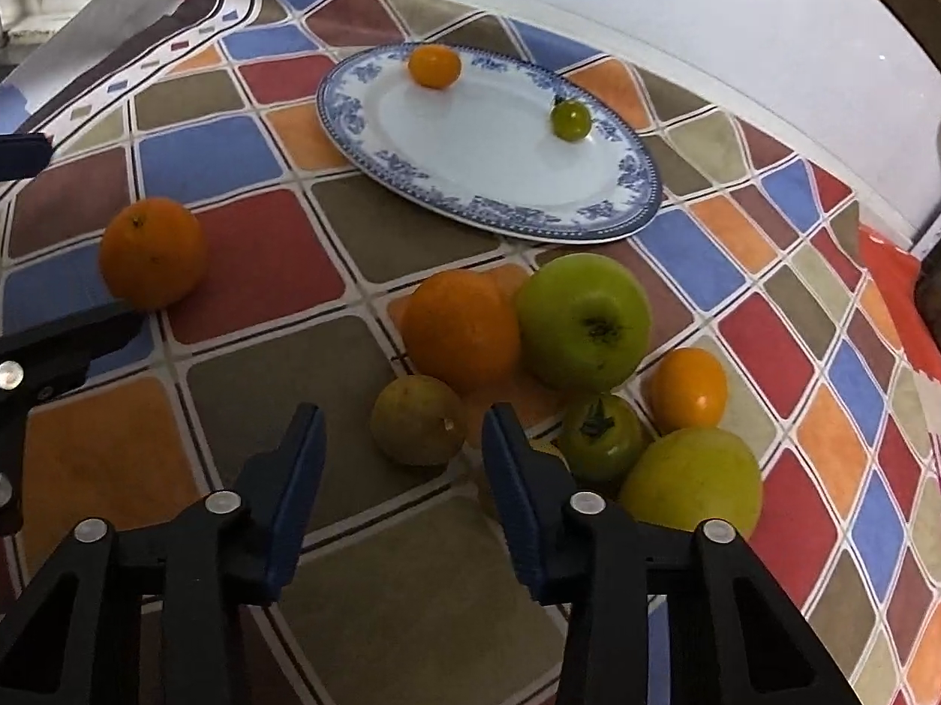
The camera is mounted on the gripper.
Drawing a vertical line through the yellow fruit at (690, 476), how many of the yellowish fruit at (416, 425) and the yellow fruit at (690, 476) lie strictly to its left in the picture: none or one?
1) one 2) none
1)
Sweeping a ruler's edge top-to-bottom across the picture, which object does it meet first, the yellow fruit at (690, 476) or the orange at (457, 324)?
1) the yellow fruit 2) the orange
2)
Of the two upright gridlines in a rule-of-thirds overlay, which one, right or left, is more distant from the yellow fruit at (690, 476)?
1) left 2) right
1)
